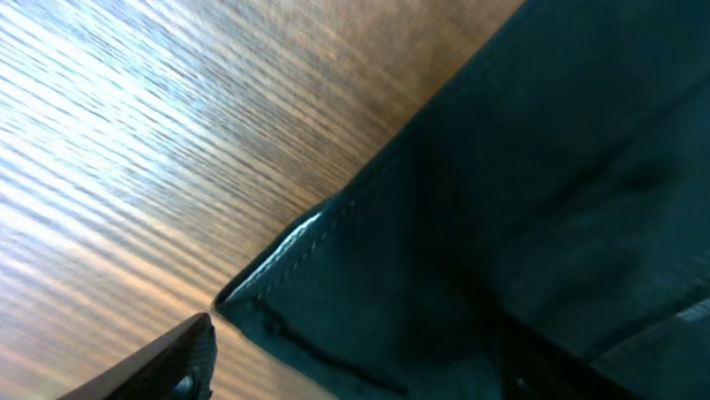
Point (x=578, y=36) or point (x=431, y=226), farther from camera? Tell me briefly. Probably point (x=431, y=226).
What depth does the camera see point (x=108, y=346) at? Tell me briefly. The camera is 13.1 centimetres from point (x=108, y=346).
Looking at this photo, what's the depth of point (x=687, y=60)? Tell me briefly. That's 7.6 centimetres.
How far is point (x=647, y=19) from where the picture was taken? Tell me briefly. 7.3 centimetres.
What's the camera's distance to point (x=543, y=307)? Tell me briefly. Somewhere near 10.6 centimetres.
distance point (x=578, y=36) and point (x=543, y=307)
Tell me briefly. Best guess: 7.2 centimetres.
